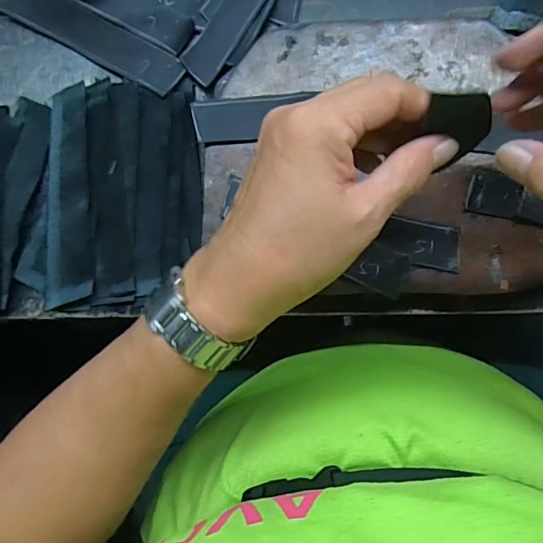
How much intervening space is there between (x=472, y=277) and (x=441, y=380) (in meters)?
0.070

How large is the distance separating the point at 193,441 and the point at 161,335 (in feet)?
0.467

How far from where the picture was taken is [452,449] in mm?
260

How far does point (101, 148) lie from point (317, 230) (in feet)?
0.588

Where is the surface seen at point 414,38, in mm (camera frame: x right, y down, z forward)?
(92, -150, 296)

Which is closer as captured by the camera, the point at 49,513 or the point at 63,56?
the point at 49,513

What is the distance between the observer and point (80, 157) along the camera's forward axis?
1.016 feet

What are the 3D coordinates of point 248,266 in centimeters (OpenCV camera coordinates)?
(-0.9, -0.2, 20.1)

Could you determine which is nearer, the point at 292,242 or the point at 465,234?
the point at 292,242

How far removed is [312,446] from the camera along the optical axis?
0.904ft

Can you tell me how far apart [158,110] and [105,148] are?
41 millimetres

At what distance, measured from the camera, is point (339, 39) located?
0.979 feet

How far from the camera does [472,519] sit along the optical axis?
0.197 meters

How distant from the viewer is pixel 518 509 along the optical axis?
19.7 cm

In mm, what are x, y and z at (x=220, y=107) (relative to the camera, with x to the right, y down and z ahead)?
(-32, -103, 299)

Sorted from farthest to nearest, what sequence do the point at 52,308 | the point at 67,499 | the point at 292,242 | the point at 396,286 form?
the point at 52,308 > the point at 396,286 > the point at 67,499 > the point at 292,242

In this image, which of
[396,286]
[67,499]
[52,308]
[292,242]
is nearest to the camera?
[292,242]

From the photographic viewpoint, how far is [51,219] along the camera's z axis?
1.032 feet

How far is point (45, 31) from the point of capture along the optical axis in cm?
32.5

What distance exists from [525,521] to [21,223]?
32.1 cm

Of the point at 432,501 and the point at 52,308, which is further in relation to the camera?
the point at 52,308

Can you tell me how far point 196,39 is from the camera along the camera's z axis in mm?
317

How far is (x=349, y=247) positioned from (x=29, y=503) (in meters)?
0.197
